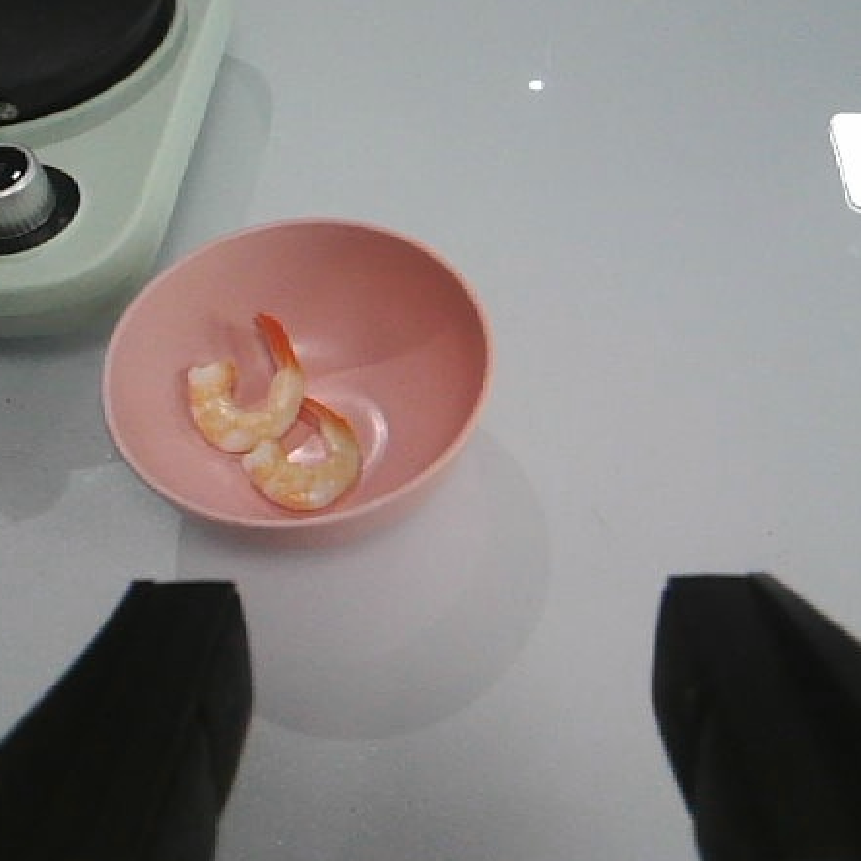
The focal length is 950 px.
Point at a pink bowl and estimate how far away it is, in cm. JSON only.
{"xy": [386, 324], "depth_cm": 38.4}
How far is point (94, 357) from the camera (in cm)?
41.0
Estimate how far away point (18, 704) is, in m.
0.32
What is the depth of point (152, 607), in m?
0.10
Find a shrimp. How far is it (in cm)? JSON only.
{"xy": [291, 481], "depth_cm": 35.4}
